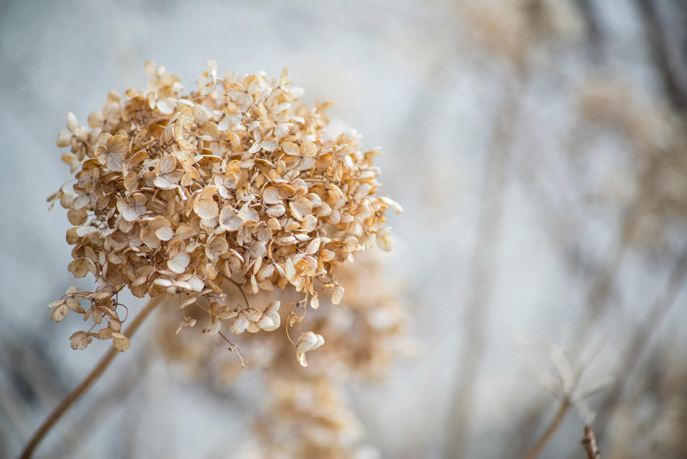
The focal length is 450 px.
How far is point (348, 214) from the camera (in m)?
0.22
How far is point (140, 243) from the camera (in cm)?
20.0
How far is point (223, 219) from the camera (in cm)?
19.5
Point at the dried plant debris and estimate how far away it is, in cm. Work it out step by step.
Position in the image: (214, 201)
Endpoints: (51, 201), (398, 204)
Span in pixels = sqrt((398 - 51)^2 + (204 - 201)^2) = 347 px
True span ≈ 16.0 cm
Depth = focal length * true span / span in pixels = 450 * 16.0 / 347 = 20.7 cm
